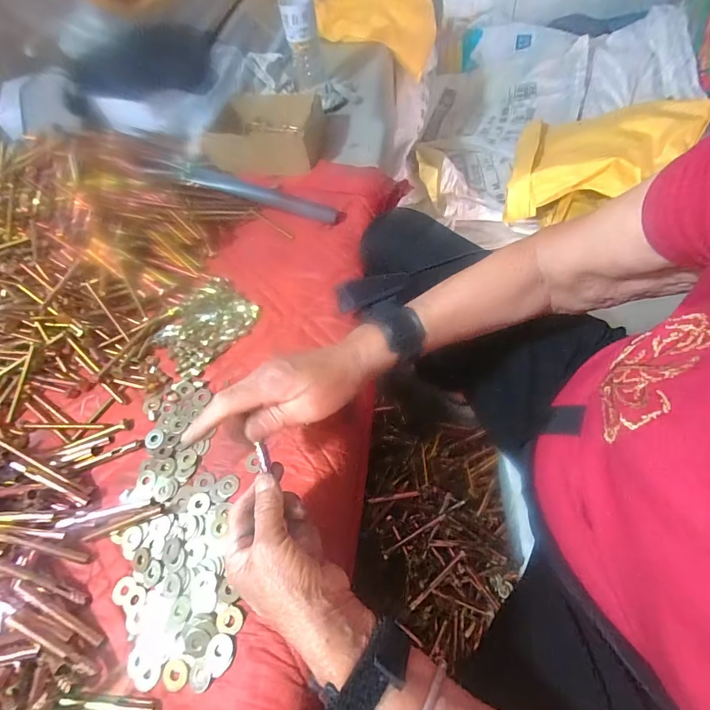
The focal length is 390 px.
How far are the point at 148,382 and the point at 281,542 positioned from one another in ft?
0.993

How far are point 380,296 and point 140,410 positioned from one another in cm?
31.9

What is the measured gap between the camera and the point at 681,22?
119.6 cm

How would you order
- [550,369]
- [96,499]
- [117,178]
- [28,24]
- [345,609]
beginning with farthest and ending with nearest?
1. [28,24]
2. [550,369]
3. [117,178]
4. [96,499]
5. [345,609]

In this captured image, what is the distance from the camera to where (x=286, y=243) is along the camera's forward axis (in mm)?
584

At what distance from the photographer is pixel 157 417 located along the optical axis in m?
0.452

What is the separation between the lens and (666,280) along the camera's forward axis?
0.953 feet

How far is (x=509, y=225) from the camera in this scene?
3.766 ft

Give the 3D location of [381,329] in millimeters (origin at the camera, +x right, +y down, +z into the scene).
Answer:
(24, -22, 341)

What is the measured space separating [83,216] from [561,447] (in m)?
0.673

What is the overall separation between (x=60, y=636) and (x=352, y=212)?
0.582 m

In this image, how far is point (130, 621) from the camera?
1.129ft

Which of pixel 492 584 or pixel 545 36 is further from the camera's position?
pixel 545 36

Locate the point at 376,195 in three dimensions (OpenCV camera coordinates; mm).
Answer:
(34, -251, 610)

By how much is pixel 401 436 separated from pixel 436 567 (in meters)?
0.242

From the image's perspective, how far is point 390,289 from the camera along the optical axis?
0.362 metres

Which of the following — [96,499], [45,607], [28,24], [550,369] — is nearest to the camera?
[45,607]

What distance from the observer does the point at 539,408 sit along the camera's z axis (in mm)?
781

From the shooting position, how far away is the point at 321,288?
1.704ft

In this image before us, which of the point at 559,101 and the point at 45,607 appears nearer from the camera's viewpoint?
the point at 45,607

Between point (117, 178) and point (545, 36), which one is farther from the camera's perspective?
point (545, 36)

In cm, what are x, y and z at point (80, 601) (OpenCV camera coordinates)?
(-25.1, 22.5, 35.4)

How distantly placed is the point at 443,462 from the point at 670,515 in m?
0.495
